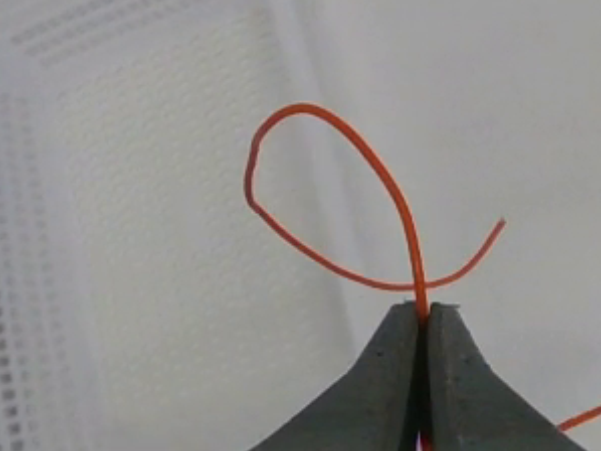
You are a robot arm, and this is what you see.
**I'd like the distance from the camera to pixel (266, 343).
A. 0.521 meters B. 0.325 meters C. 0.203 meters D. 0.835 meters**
A

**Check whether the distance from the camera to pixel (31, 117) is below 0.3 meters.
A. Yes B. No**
B

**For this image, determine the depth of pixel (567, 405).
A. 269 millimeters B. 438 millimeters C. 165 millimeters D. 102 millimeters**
B

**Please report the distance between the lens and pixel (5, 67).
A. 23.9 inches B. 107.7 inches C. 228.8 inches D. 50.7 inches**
A

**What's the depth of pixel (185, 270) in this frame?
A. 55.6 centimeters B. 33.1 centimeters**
A

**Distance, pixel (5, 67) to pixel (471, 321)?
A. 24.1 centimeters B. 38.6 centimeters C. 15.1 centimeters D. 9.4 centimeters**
B

